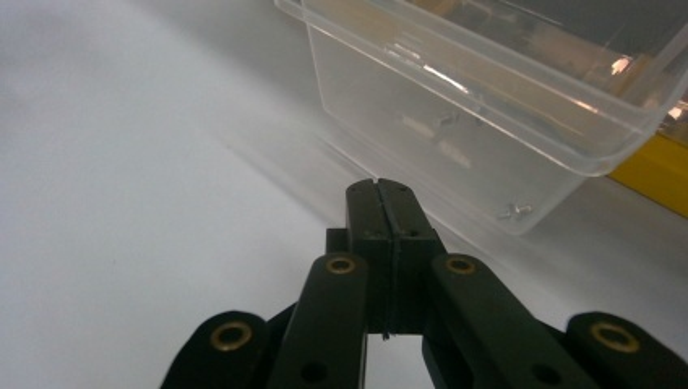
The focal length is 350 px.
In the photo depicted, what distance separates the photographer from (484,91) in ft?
0.301

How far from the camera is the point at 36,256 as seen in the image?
0.595 feet

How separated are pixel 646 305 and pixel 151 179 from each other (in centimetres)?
25.2

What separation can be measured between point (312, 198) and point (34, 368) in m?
0.145

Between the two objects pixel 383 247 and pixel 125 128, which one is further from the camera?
pixel 125 128

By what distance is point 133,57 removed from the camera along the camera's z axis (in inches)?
9.90

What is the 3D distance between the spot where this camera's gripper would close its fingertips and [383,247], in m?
0.032

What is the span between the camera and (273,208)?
18.7cm

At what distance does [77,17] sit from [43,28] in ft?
0.085

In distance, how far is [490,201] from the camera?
17.7 cm

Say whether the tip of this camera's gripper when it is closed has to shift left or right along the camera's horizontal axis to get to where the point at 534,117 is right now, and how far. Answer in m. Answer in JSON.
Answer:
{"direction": "right", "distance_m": 0.038}

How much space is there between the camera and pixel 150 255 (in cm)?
17.8

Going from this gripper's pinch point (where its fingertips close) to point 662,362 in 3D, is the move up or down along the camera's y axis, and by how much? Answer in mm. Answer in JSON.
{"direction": "down", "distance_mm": 18}

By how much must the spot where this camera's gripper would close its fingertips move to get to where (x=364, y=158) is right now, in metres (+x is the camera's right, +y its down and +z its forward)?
(0.003, -0.027, 0.086)

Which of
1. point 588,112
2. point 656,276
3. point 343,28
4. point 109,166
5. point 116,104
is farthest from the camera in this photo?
point 116,104

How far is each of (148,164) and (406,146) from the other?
5.86 inches

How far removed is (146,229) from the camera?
0.185 meters

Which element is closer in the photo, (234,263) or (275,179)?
(234,263)

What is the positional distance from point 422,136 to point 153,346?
0.517 ft

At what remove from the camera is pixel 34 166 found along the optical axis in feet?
0.687

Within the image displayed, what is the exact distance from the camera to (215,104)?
8.85 inches

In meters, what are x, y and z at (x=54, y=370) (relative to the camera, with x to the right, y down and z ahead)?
(-0.127, 0.078, 0.154)

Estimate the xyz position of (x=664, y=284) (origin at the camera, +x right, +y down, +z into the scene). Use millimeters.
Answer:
(143, 40, 156)

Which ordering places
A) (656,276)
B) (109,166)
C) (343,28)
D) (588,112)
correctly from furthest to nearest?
(109,166)
(656,276)
(343,28)
(588,112)

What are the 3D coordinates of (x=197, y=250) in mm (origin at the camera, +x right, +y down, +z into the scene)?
(-74, 29, 178)

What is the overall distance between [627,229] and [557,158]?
0.395ft

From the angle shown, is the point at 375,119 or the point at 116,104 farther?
the point at 116,104
